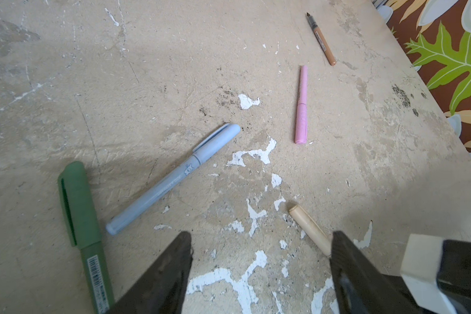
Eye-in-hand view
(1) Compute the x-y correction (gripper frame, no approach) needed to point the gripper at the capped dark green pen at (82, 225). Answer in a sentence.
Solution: It's 12.2 centimetres left and 3.3 centimetres down in the gripper's frame.
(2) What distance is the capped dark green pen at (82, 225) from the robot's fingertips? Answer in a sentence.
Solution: The gap from the gripper tips to the capped dark green pen at (82, 225) is around 13.2 centimetres.
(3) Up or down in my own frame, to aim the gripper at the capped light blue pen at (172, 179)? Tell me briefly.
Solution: Go down.
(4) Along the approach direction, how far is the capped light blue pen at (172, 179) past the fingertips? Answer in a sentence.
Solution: Depth-wise, along the approach, the capped light blue pen at (172, 179) lies in front of the fingers by 8.1 centimetres.
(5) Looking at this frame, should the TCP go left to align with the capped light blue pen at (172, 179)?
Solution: yep
